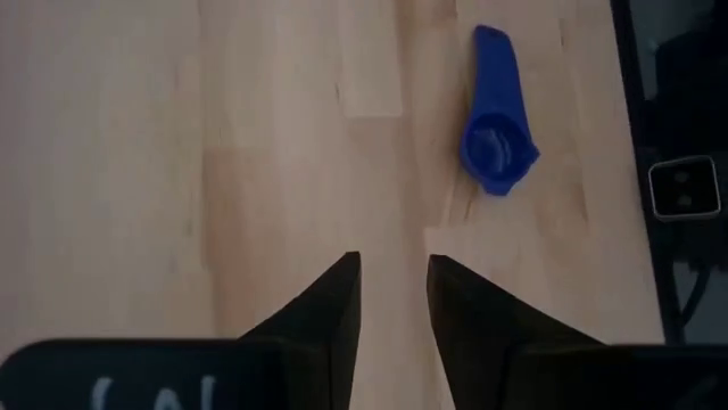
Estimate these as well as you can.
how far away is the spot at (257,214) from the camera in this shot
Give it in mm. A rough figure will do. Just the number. 230
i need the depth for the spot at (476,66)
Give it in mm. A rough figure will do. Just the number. 279
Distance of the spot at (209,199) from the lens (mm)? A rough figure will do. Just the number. 224
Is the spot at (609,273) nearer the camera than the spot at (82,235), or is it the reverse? spot at (82,235)
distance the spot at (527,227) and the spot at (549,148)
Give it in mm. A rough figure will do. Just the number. 67
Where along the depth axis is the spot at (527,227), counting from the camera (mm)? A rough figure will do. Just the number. 274
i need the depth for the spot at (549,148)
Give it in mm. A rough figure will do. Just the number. 287
